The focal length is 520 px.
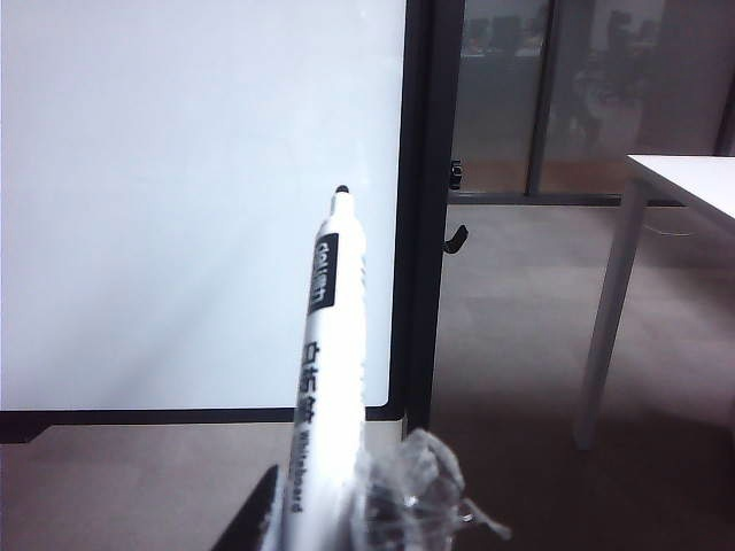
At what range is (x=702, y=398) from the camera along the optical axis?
62.05 inches

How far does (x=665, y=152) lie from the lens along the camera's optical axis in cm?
308.8

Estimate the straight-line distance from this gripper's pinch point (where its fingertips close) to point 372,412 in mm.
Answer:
409

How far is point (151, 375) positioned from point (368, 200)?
0.246 m

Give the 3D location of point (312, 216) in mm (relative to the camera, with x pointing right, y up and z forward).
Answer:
(-48, 45, 406)

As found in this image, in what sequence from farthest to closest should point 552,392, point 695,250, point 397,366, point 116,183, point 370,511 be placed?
point 695,250, point 552,392, point 397,366, point 116,183, point 370,511

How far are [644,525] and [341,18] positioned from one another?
128.4cm

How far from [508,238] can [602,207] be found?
88.8cm

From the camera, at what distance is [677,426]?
1467mm

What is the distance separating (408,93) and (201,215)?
0.588 feet

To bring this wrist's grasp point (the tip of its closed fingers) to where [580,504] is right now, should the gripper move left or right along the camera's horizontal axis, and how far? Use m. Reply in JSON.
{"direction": "right", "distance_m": 0.495}

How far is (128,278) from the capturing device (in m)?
0.419

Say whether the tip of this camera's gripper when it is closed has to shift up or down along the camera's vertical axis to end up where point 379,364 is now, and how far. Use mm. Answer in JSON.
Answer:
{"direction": "down", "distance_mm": 45}

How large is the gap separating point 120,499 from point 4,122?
45.39 inches

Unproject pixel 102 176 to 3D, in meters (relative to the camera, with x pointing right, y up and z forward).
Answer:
(-0.198, 0.071, 0.384)

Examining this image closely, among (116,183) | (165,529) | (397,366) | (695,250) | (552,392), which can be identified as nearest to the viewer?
(116,183)

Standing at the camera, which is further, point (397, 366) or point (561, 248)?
point (561, 248)

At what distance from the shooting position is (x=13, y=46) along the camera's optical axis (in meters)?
0.344

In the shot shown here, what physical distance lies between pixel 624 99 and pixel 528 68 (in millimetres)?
584

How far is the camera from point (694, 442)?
1412 millimetres

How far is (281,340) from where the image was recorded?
452 mm

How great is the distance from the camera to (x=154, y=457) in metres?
1.381

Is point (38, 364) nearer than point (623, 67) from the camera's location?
Yes

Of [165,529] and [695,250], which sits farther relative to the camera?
[695,250]

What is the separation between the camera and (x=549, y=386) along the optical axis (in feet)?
5.313

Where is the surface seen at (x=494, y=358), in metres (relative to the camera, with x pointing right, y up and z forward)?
(0.403, -0.285, 1.751)

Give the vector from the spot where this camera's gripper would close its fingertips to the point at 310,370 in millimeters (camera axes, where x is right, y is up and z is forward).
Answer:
(-4, 17, 11)
